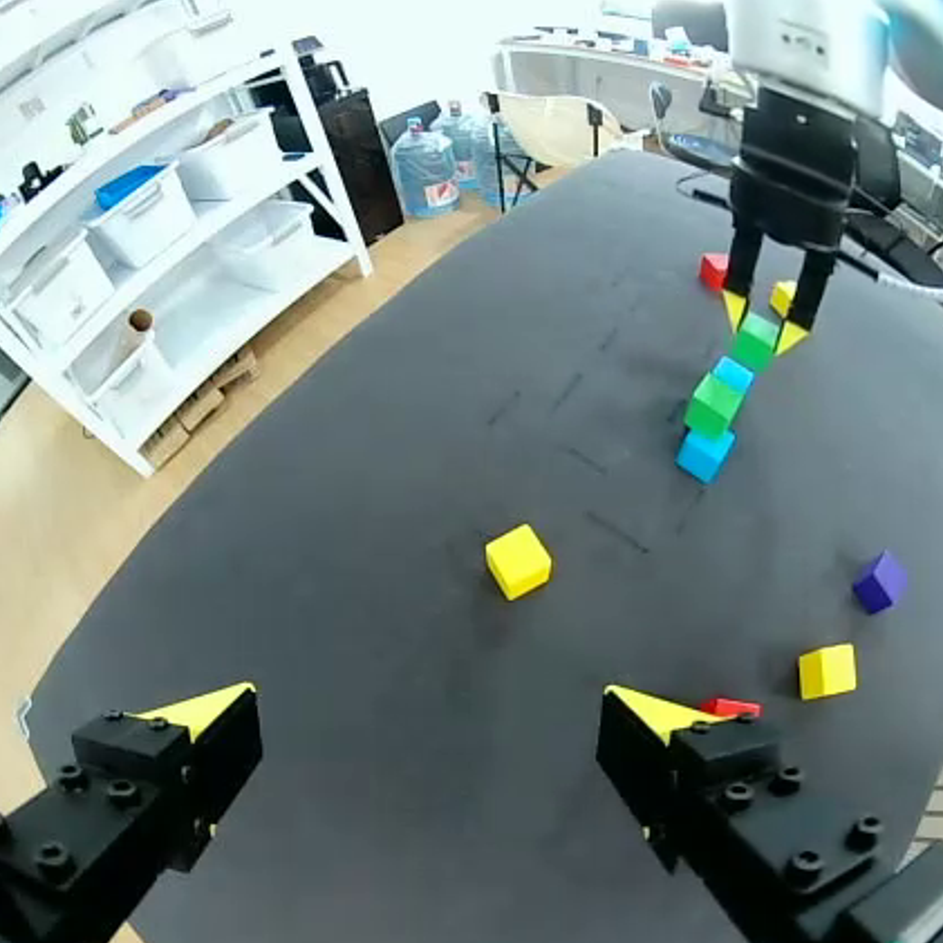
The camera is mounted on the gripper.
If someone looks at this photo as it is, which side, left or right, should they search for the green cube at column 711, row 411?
right
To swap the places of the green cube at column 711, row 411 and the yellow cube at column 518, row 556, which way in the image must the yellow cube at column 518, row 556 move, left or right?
right
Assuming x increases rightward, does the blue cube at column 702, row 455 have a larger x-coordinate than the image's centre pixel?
yes
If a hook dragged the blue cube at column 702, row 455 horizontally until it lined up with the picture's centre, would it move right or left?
left
